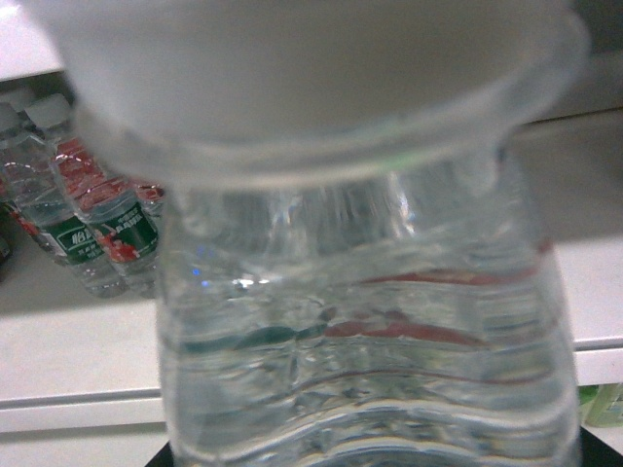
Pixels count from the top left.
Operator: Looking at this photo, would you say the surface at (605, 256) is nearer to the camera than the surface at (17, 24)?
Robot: No
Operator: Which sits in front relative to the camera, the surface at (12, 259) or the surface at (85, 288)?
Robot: surface at (85, 288)
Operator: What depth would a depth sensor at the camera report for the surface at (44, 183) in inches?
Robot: 14.6
